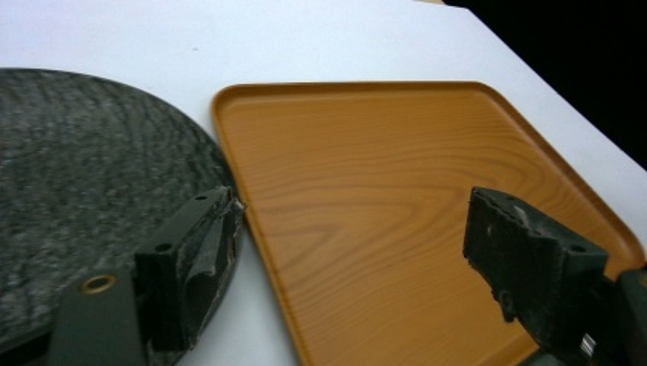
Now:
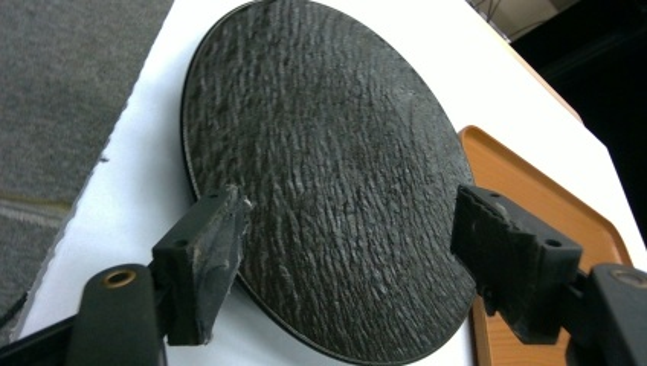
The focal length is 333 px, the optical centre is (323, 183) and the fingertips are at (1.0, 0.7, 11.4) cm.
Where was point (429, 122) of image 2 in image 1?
[145, 119]
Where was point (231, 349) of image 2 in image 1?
out of view
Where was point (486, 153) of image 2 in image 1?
[273, 101]
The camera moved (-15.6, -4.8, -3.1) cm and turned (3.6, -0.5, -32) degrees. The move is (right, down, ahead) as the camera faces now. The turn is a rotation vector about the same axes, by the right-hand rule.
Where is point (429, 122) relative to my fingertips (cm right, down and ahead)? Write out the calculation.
Same point in image 1: (145, 119)
Lens distortion: small
Without the rotation = (145, 119) rotated by (-3.6, 0.5, 32) degrees = (206, 58)
Parallax in x = 206 - 429 = -223 px
Pixels from centre = 206 - 323 = -117 px
Depth = (focal length * move right - pixels from centre * move ahead) / parallax = (333 * (-15.6) - (-117) * (-3.1)) / (-223) = (-5194.8 - 362.7) / (-223) = -5557.5 / (-223) = 24.9 cm
Right of the camera = (x - centre x) * depth / focal length = (429 - 323) * 24.9 / 333 = 7.9 cm
Down from the camera = (y - centre y) * depth / focal length = (122 - 183) * 24.9 / 333 = -4.6 cm
Offset = (right, down, depth) - fingertips = (7.9, -4.6, 24.9) - (1.0, 0.7, 11.4) = (6.9, -5.3, 13.5) cm
Would the fingertips close on that exact spot? no
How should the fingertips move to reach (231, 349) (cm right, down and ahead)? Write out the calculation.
Same point in image 1: out of view, so can't triangulate
Depth ≈ 12.6 cm
Right of the camera = (x - centre x) * depth / focal length = (231 - 323) * 12.6 / 333 = -3.5 cm
Down from the camera = (y - centre y) * depth / focal length = (349 - 183) * 12.6 / 333 = 6.3 cm
Offset = (right, down, depth) - fingertips = (-3.5, 6.3, 12.6) - (1.0, 0.7, 11.4) = (-4.5, 5.6, 1.2) cm
Would the fingertips close on that exact spot? no
